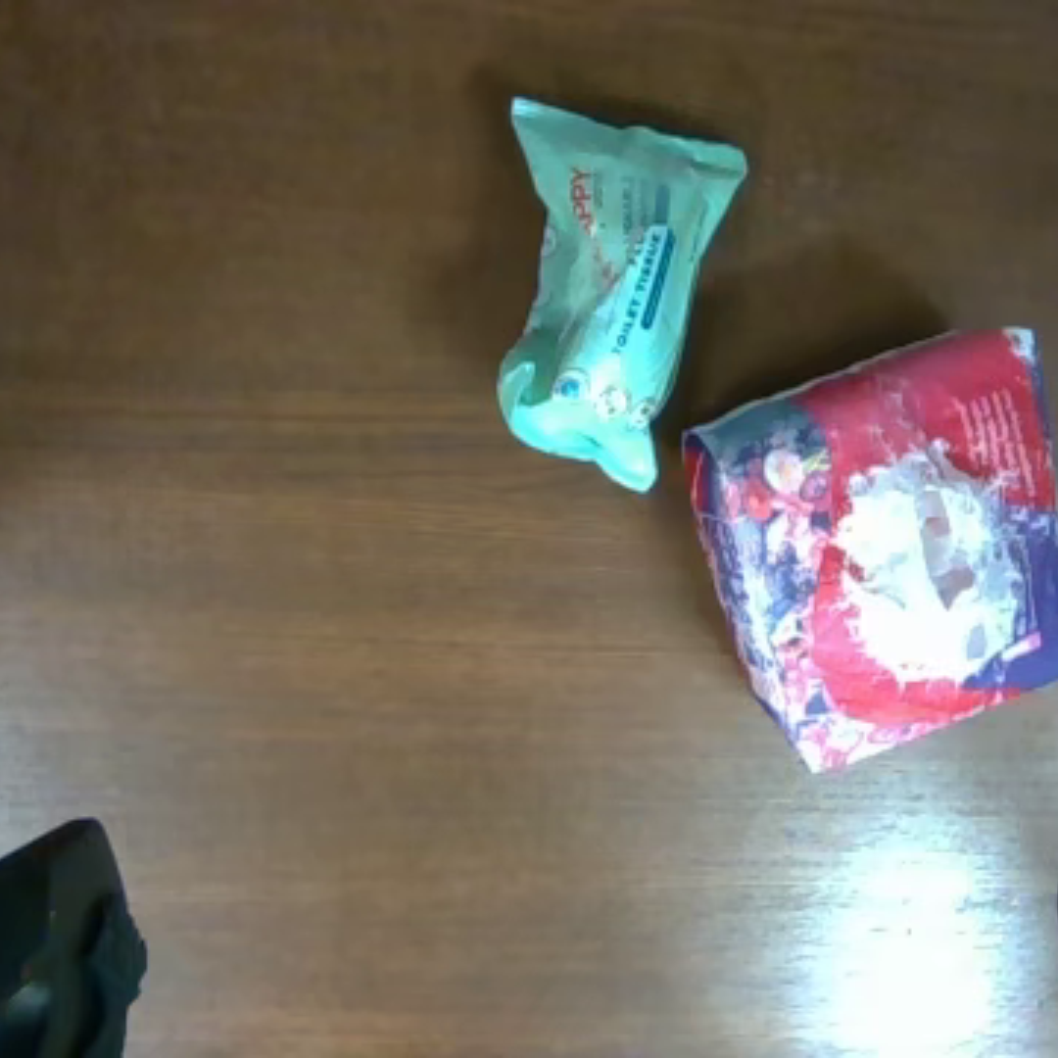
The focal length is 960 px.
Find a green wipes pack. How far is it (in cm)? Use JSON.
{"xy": [633, 186], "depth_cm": 31.2}
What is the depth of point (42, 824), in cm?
36.4
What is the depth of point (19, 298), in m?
0.331
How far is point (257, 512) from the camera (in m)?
0.354
